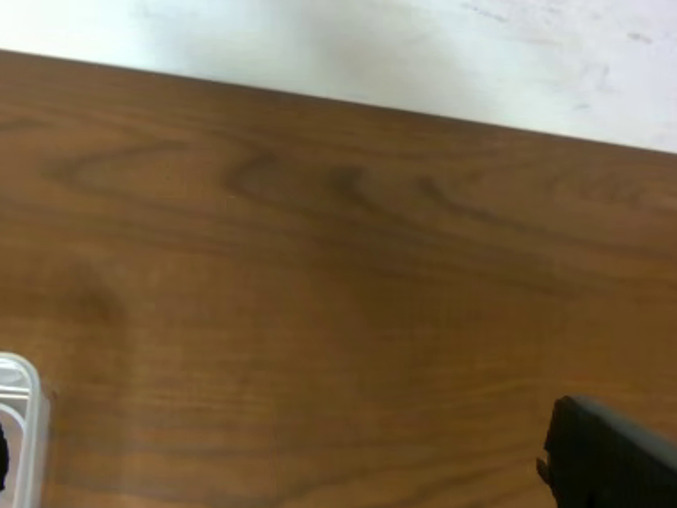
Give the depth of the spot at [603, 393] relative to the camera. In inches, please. Approximately 19.2 inches.
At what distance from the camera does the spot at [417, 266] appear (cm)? Approximately 48.2 centimeters.
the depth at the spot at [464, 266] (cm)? Roughly 49.3 centimeters from the viewpoint.
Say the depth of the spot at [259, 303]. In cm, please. Roughly 43.5 centimeters from the viewpoint.
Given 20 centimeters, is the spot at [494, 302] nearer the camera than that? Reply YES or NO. NO.
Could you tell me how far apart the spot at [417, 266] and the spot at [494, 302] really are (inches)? About 2.7 inches, straight-line.
